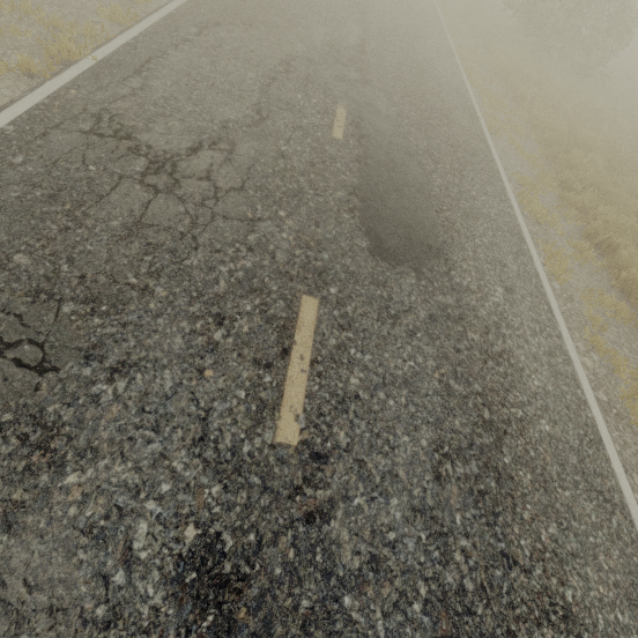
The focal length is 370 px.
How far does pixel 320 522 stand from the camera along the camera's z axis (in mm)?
2553

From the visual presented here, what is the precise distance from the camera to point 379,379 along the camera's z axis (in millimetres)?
3443

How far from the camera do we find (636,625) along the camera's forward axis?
3005mm

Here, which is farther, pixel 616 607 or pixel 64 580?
pixel 616 607

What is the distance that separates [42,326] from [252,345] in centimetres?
157

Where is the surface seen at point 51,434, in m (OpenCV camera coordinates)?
(-1.71, 0.73, 2.33)

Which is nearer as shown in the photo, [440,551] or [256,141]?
[440,551]

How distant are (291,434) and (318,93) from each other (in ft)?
20.7

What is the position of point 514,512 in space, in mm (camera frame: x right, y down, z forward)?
(1652, 1638, 3165)

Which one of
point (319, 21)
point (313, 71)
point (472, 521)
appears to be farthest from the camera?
point (319, 21)

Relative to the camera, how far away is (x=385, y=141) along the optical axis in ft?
21.2

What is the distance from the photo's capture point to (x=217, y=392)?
2.84m

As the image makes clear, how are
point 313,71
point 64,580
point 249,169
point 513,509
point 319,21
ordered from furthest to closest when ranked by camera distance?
point 319,21
point 313,71
point 249,169
point 513,509
point 64,580

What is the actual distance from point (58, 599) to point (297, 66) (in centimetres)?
826

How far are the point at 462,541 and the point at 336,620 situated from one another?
45.2 inches

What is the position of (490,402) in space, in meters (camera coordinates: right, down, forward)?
(1.74, 0.85, 3.80)

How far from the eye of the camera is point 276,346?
3.26 m

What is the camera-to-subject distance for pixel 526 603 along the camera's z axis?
2756mm

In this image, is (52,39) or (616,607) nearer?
(616,607)

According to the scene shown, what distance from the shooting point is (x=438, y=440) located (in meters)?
3.28

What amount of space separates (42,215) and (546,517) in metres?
5.21

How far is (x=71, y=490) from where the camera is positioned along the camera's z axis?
219 cm

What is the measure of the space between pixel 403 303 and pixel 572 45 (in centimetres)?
2097
